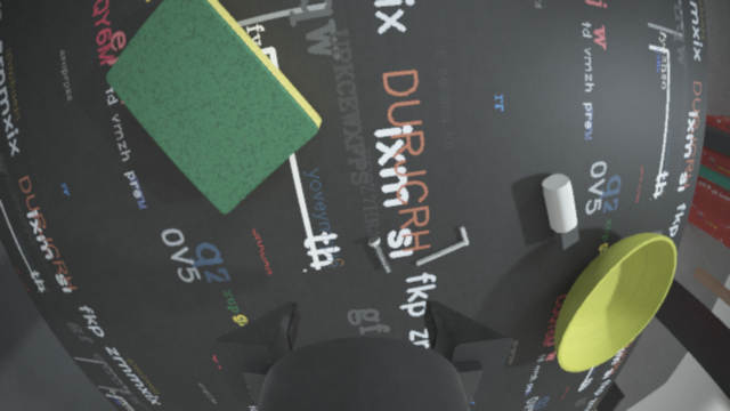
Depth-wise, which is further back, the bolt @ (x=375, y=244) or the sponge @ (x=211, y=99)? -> The bolt
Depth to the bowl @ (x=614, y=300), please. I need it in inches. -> About 9.5 inches
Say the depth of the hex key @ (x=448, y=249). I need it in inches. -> About 7.7 inches
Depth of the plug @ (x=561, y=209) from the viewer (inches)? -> About 6.9 inches
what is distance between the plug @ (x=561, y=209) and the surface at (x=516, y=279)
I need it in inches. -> About 2.7 inches
